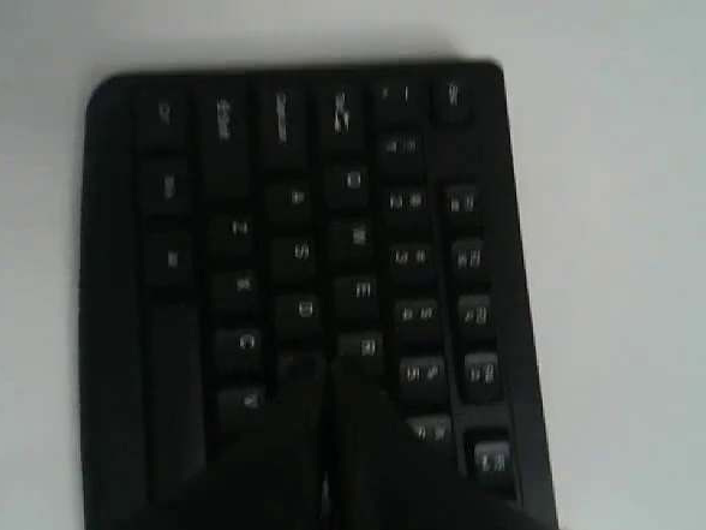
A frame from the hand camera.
If the hand keeps moving straight where it points, how far until the fingertips are level with the keyboard near (x=275, y=213)?
=> 80 mm
Exercise: find the lateral displacement from the fingertips to the keyboard near (x=275, y=213).
=> left by 15 mm
